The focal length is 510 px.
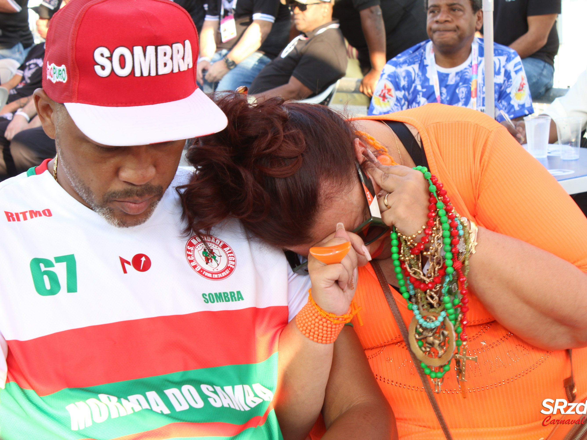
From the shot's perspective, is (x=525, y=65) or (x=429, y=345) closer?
(x=429, y=345)

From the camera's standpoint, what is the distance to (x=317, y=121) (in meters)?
1.47

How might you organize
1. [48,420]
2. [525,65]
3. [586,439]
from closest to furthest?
[48,420] → [586,439] → [525,65]

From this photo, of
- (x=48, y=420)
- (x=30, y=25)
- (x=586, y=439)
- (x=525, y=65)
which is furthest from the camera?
(x=30, y=25)

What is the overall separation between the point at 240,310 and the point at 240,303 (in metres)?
0.02

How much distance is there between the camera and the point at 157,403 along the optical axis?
130cm

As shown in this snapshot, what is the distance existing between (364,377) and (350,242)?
0.43 m

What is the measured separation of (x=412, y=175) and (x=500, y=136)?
36cm

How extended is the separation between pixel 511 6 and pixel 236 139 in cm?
473

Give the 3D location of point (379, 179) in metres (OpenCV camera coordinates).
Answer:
(0.24, -0.11, 1.44)

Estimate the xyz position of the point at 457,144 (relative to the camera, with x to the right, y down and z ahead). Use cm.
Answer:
(51, -24, 157)

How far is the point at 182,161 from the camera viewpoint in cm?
184

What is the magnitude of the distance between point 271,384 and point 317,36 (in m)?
3.71

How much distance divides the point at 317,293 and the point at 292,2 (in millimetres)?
4117

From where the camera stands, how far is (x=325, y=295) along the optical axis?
1.35 m

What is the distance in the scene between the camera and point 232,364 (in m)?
1.41

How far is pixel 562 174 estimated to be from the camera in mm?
2472

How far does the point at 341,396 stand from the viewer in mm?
1485

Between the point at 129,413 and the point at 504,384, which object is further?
the point at 504,384

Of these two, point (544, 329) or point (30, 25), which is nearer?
point (544, 329)

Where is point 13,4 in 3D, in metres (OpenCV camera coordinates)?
(-3.40, -2.61, 6.16)

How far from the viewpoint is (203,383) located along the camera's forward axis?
4.50ft

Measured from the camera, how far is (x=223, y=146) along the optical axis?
1.41 m
